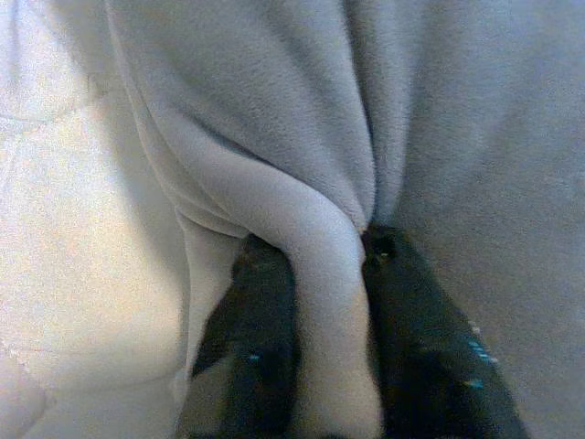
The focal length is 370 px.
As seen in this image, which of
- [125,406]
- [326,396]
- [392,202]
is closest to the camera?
[326,396]

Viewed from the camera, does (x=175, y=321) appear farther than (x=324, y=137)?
Yes

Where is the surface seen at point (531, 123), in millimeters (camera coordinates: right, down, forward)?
(49, -20, 78)

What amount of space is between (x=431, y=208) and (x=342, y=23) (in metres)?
0.04

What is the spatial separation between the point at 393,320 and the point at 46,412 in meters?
0.11

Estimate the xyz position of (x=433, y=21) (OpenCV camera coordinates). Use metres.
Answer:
(0.025, -0.037, 0.069)

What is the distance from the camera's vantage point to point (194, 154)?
0.08m

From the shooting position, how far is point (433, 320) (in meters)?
0.06

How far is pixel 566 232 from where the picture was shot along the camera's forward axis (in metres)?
0.08

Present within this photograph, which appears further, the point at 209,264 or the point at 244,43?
the point at 209,264

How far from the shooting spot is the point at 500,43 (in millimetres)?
71

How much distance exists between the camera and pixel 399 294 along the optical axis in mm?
64

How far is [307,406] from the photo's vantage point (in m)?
0.06

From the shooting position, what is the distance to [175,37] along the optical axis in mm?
72

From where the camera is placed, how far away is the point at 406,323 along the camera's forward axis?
2.34 inches

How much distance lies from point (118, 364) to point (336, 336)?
85 mm

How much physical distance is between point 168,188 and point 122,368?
0.06m

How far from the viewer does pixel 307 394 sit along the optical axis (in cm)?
6.3

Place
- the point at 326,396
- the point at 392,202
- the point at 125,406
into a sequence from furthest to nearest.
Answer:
the point at 125,406 > the point at 392,202 > the point at 326,396

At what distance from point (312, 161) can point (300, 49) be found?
0.069 feet

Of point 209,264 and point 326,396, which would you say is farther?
point 209,264

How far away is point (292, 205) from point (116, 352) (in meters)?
0.08

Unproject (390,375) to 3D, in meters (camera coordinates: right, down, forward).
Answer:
(0.015, 0.026, 0.061)
